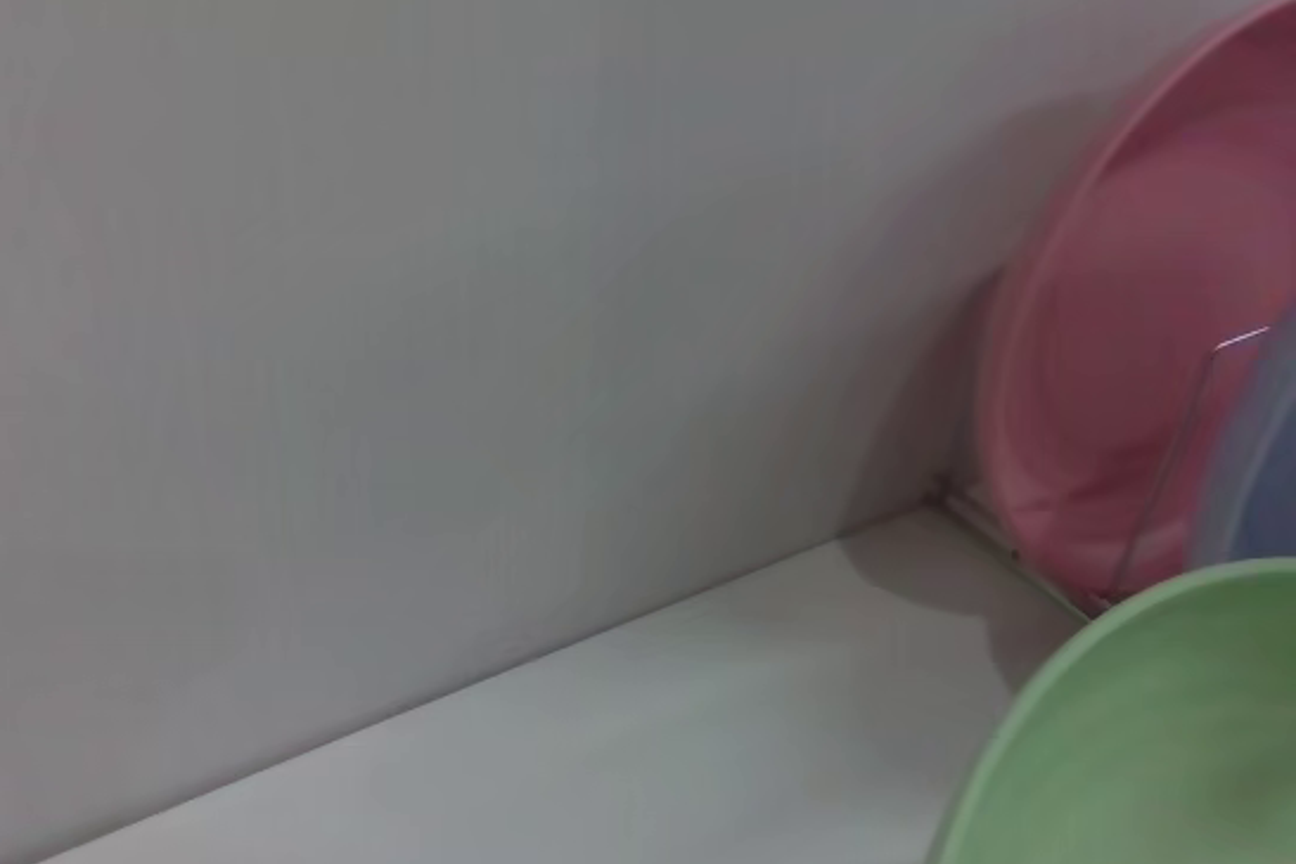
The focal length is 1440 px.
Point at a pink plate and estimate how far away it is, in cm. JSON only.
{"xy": [1143, 356], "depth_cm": 47.0}
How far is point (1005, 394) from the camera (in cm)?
43.2
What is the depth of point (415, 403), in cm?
38.5
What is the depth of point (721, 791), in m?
0.432
